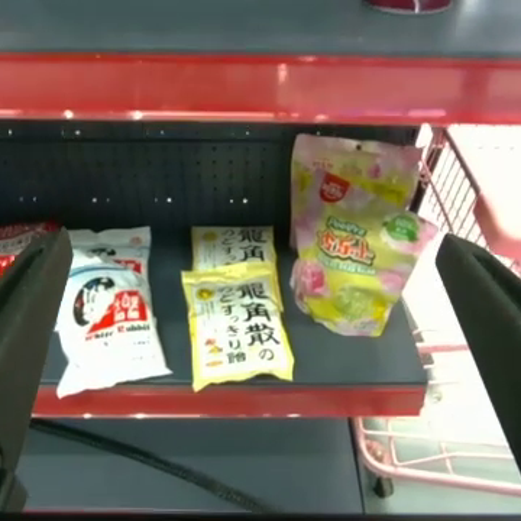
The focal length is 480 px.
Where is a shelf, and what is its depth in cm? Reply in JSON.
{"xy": [193, 87], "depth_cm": 30.1}
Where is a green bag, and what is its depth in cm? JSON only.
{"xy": [353, 238], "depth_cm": 56.3}
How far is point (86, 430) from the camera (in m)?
0.938
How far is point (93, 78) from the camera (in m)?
0.300
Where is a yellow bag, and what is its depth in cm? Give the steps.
Pixel: (238, 326)
Opposite edges: (190, 330), (279, 319)
Apparent size = √((279 − 190)² + (330 − 319)²) = 90 px
True size ≈ 11.8 cm
Depth = focal length × true size / apparent size = 480 × 11.8 / 90 = 62.9 cm
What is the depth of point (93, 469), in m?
0.896
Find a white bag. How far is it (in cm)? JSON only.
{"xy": [107, 313], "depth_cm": 60.6}
